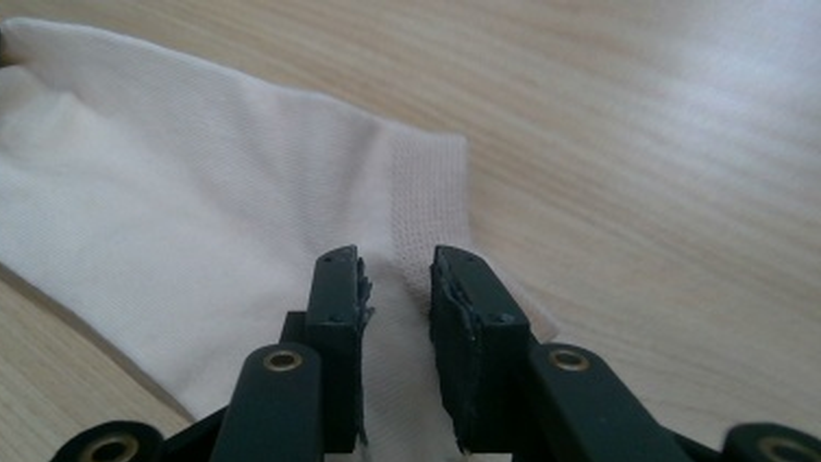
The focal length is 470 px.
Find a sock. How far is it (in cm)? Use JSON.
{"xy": [168, 219], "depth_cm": 12.0}
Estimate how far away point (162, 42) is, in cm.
17.8
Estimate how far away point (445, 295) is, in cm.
8.6
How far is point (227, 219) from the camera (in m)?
0.119
